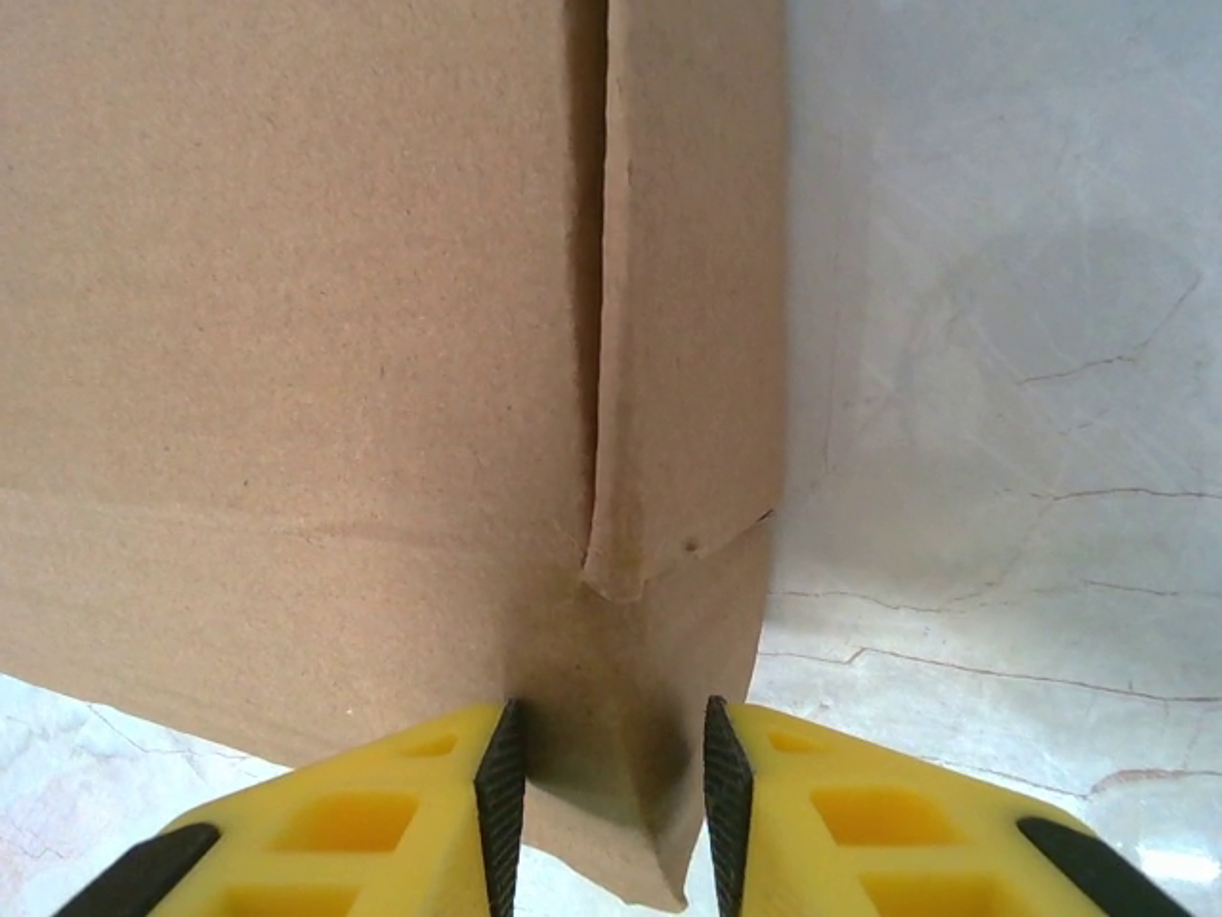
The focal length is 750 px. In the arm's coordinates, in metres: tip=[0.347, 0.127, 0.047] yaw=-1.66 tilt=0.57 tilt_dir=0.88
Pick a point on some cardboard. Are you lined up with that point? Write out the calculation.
Cardboard: pixel (392, 367)
Where the gripper would land: (614, 744)
Error right in the picture ≈ -0.021 m
Error up in the picture ≈ 0.046 m
Picture right, in the arm's axes = (cos(yaw), sin(yaw)) = (cos(-1.66), sin(-1.66)) = (-0.089, -0.996)
Picture up, in the arm's axes = (-sin(yaw), cos(yaw)) = (0.996, -0.089)
Move = error right · picture right + error up · picture up = -0.021 · (-0.089, -0.996) + 0.046 · (0.996, -0.089) = (0.048, 0.017) m
New position = tip + move = (0.347, 0.127) + (0.048, 0.017) = (0.395, 0.144) m
Length of the move = √(0.048² + 0.017²) = 0.051 m
Lined up (within 0.02 m)? 0.051 ≥ 0.02, so no
